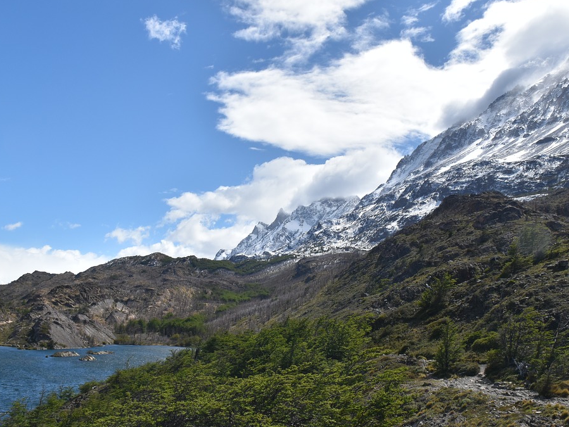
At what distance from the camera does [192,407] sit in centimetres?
3253

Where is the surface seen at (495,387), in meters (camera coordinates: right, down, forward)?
(20.37, 16.75, 42.92)

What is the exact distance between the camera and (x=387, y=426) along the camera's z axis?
32317 mm

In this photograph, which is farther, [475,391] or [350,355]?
[350,355]

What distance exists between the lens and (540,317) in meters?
56.9

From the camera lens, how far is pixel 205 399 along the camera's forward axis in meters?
34.1

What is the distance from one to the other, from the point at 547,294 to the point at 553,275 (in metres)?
9.48

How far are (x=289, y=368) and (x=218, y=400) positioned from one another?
17079mm

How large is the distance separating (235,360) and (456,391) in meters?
39.0

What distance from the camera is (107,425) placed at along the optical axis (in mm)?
32996

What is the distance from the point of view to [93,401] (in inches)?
2722

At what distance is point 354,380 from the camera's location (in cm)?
4591

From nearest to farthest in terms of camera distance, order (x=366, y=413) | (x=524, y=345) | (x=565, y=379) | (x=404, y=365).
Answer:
(x=366, y=413) → (x=565, y=379) → (x=524, y=345) → (x=404, y=365)

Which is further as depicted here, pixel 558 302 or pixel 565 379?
pixel 558 302

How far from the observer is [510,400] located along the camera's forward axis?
37.3 m

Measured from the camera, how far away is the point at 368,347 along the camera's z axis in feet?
250

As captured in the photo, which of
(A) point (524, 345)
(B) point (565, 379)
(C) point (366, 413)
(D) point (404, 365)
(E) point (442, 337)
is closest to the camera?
(C) point (366, 413)

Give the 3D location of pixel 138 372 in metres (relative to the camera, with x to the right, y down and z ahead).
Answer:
(-25.35, 27.64, 78.80)

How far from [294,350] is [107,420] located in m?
33.0

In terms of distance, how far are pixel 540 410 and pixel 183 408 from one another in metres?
26.4

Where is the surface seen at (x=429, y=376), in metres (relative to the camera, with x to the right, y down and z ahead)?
(17.29, 19.38, 53.10)

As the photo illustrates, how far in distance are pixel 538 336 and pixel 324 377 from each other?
24420 mm

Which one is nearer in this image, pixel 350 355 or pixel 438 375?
pixel 438 375
